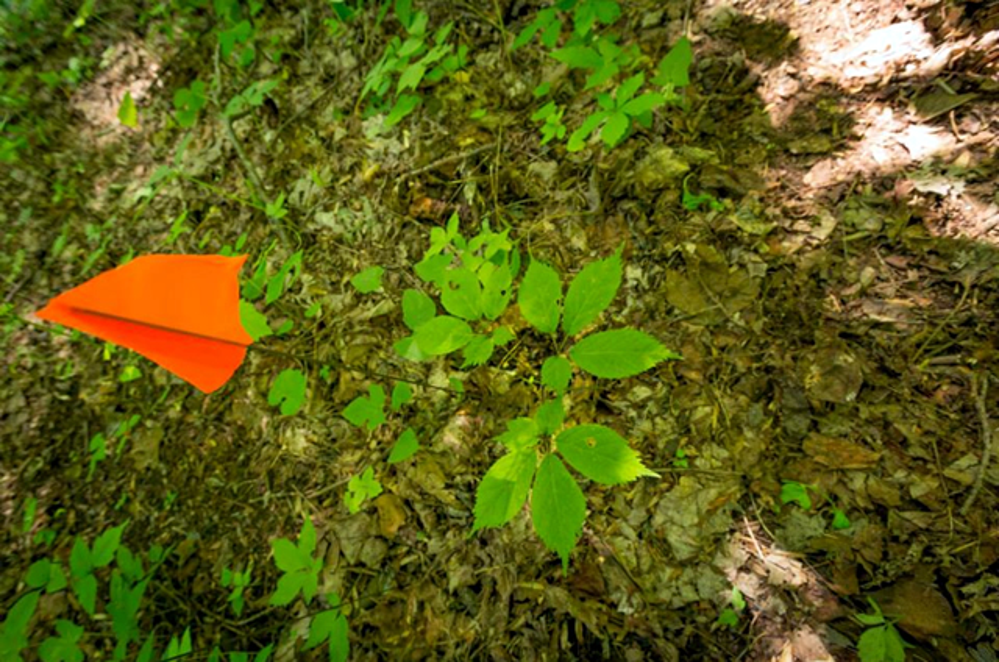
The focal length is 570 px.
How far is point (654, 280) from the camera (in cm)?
54.5
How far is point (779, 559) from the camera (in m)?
0.450
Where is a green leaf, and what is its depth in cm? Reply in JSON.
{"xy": [558, 508], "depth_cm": 36.9}
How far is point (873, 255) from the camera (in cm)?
48.4
